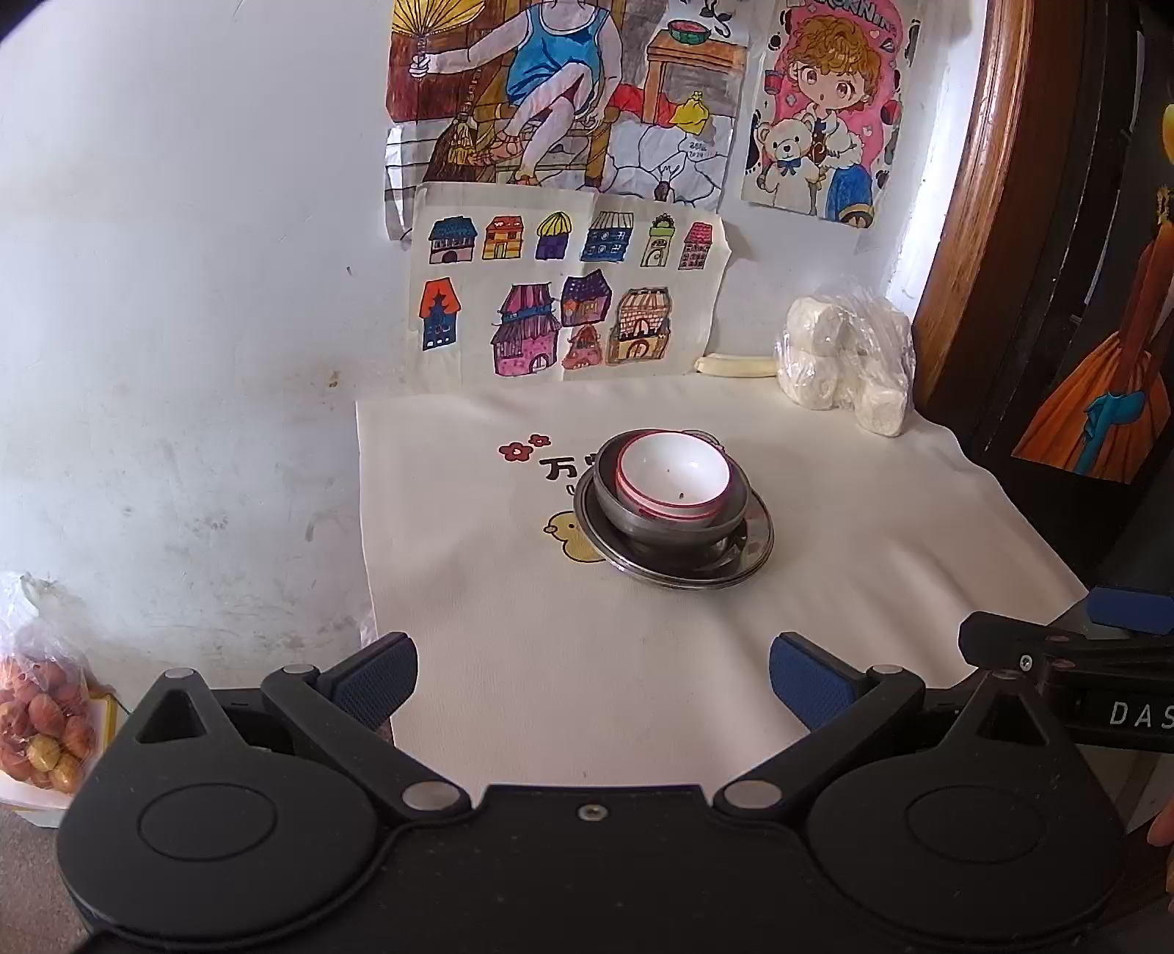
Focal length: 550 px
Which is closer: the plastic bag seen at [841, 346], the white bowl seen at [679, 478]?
white bowl
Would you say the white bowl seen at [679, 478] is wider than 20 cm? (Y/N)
N
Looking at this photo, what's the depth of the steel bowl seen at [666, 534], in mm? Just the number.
382
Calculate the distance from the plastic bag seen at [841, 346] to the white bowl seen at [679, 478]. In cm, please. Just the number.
36.6
